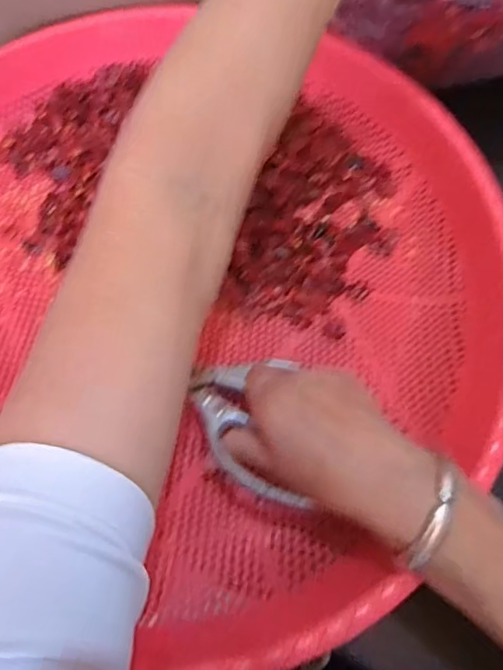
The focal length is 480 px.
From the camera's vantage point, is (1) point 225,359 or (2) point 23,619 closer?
(2) point 23,619

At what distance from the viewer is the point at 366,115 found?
43.6cm

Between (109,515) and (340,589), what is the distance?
0.699 feet

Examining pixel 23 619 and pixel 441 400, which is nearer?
pixel 23 619

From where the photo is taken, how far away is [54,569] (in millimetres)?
138

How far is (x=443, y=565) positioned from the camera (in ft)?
0.885

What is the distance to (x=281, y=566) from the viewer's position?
0.338 metres

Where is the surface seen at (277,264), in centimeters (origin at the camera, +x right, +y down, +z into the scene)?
(2.0, -6.1, 39.6)

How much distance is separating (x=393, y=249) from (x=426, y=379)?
0.111 meters

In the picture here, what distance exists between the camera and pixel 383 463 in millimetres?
283

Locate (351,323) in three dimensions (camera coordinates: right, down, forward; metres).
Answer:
(0.077, -0.014, 0.396)

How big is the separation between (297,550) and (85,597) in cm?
22.2

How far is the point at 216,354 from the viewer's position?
14.99 inches

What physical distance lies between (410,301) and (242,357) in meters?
0.142

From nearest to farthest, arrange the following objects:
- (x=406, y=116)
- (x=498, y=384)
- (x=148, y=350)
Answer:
1. (x=148, y=350)
2. (x=498, y=384)
3. (x=406, y=116)

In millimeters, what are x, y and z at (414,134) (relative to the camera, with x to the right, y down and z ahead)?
(141, -178, 414)

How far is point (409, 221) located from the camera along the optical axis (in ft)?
1.387

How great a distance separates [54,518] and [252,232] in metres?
0.294

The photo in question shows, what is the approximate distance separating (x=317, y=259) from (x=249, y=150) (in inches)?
7.66

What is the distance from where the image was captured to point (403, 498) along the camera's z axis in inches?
10.86

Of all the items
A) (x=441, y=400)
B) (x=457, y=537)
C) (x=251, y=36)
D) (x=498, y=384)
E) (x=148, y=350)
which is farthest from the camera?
(x=441, y=400)

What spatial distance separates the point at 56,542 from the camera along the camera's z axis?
140 millimetres

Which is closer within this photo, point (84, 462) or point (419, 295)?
point (84, 462)
